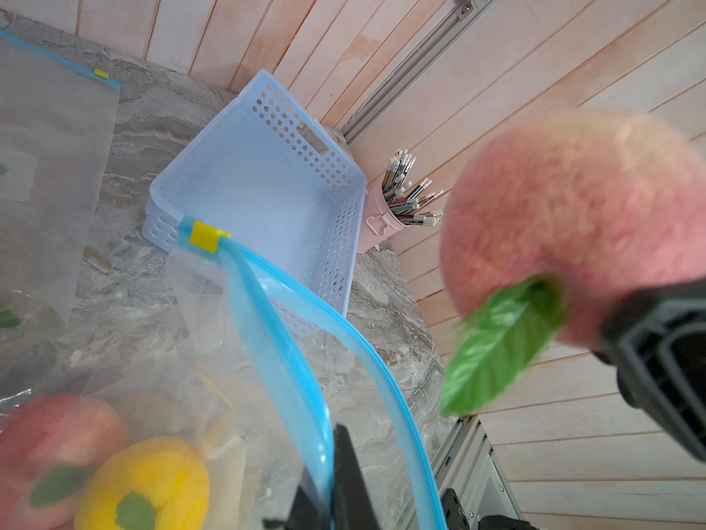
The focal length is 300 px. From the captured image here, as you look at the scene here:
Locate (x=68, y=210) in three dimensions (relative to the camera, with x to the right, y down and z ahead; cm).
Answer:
(-27.7, -4.9, 26.9)

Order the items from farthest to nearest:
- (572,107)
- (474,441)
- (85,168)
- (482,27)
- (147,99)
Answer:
(474,441)
(482,27)
(572,107)
(147,99)
(85,168)

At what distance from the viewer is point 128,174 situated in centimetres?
32.5

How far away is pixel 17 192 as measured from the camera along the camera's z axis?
0.246 m

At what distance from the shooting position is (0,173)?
242mm

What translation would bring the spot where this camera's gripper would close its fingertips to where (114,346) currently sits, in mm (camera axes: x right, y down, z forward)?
(-212, 17, 161)

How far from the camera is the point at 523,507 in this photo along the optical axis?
665 millimetres

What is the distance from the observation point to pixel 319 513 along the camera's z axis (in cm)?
6.1

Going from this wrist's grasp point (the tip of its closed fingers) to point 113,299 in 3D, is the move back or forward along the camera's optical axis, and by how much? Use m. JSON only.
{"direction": "forward", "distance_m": 0.175}

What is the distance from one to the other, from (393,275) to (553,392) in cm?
37.6

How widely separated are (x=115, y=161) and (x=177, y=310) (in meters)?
0.176

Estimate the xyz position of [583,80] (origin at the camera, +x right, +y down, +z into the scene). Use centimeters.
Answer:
(38.4, -29.0, 53.6)

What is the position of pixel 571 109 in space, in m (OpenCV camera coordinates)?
(0.375, -0.250, 0.549)

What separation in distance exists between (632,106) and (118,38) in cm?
75.8

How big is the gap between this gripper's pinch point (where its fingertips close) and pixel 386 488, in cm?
41.1

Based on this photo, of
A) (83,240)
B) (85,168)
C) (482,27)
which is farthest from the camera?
(482,27)

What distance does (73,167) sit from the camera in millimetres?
286

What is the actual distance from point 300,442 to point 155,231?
30.1 centimetres

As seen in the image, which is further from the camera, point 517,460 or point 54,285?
point 517,460

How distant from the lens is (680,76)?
1.583ft

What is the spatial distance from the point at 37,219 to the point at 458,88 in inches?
27.24

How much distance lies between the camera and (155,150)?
36.2cm

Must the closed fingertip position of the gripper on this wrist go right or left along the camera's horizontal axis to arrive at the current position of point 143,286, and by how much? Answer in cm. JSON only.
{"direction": "left", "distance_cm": 21.1}

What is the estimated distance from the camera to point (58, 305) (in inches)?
9.35

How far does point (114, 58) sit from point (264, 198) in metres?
0.248

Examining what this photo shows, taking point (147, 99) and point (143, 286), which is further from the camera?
point (147, 99)

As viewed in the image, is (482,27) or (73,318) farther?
(482,27)
